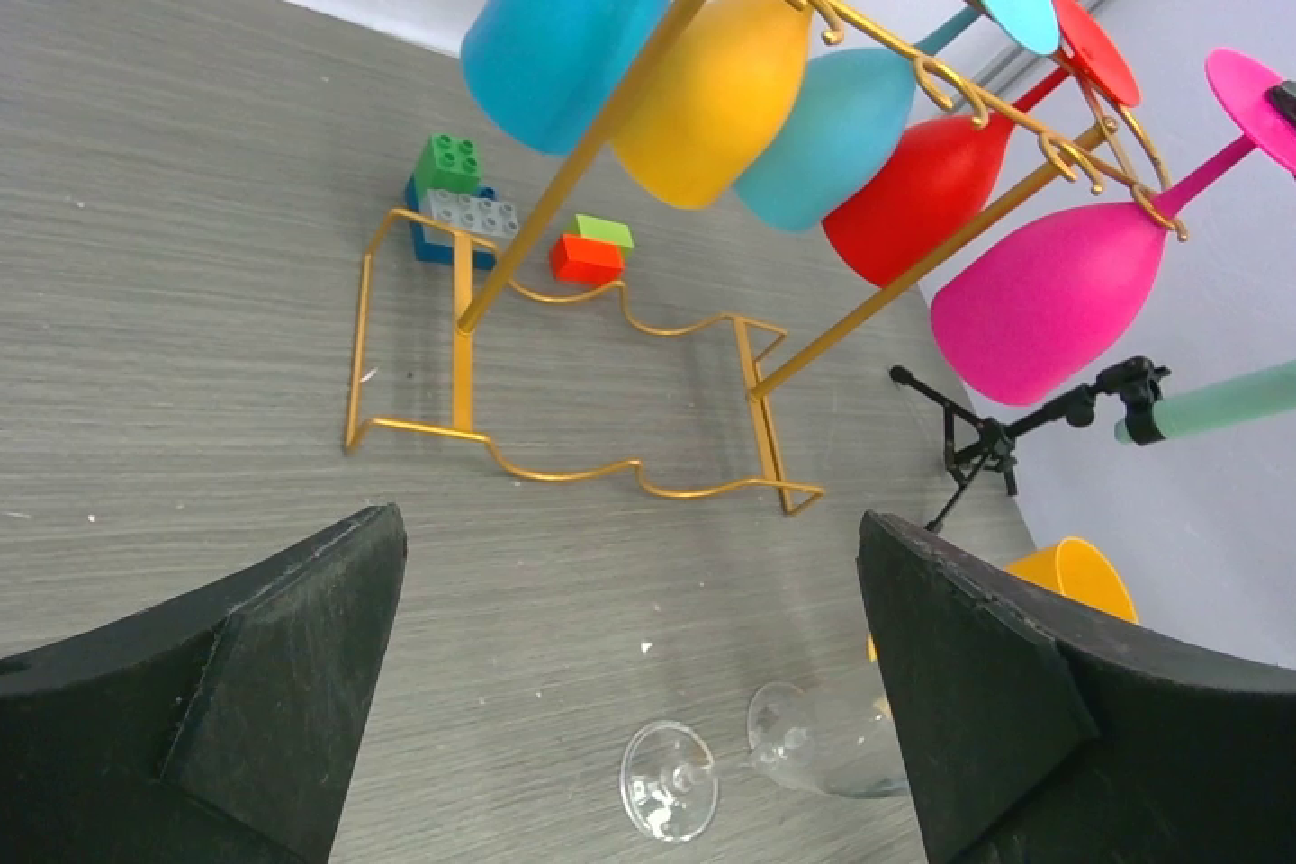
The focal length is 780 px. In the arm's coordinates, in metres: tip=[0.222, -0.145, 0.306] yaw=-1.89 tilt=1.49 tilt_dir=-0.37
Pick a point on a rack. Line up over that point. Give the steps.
Rack: pixel (1070, 153)
Going straight down, the gripper lands at: (294, 782)
Error right in the picture: about 0.234 m
Error up in the picture: about 0.258 m
Picture right, in the arm's axes = (cos(yaw), sin(yaw)) = (cos(-1.89), sin(-1.89)) = (-0.314, -0.949)
Picture up, in the arm's axes = (-sin(yaw), cos(yaw)) = (0.949, -0.314)
Move = error right * picture right + error up * picture up = 0.234 * (-0.314, -0.949) + 0.258 * (0.949, -0.314) = (0.171, -0.303) m
Target = tip + move = (0.222, -0.145) + (0.171, -0.303) = (0.393, -0.448) m
Distance to move = sqrt(0.171^2 + (-0.303)^2) = 0.348 m
Lined up already (within 0.02 m)? 0.348 >= 0.02, so no
